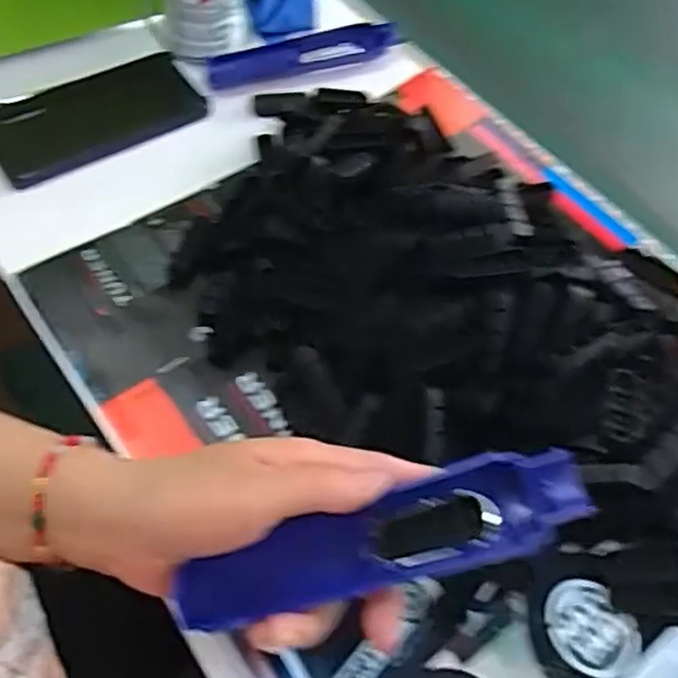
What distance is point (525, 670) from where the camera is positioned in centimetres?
38.6

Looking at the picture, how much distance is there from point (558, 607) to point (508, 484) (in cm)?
10.9

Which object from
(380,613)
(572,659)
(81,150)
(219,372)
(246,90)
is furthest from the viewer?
(246,90)

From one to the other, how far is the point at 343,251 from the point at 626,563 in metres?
0.226

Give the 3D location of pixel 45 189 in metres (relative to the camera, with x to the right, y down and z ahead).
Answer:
(-0.203, -0.104, 0.490)

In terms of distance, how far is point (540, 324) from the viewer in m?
0.412

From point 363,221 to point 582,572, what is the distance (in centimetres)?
22.6

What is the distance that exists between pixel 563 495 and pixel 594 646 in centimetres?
11.6

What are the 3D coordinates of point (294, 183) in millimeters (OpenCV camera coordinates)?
(-29, -102, 461)

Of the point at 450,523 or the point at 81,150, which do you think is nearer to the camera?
the point at 450,523

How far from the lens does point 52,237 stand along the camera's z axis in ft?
1.536

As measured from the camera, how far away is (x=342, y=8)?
64.8 cm

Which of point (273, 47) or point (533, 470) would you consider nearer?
point (533, 470)

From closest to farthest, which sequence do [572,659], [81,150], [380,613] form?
1. [380,613]
2. [572,659]
3. [81,150]

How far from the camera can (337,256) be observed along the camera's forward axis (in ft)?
1.437

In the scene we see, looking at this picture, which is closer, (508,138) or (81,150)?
(81,150)

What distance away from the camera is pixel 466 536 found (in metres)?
0.332

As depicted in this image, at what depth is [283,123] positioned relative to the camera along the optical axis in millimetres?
535

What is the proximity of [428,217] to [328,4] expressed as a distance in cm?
31.9

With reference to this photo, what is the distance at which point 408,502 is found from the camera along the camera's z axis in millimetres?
337

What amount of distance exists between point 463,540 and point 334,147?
11.01 inches

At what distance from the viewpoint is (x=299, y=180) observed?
461 mm

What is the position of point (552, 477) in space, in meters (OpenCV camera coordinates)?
(0.091, 0.056, 0.326)
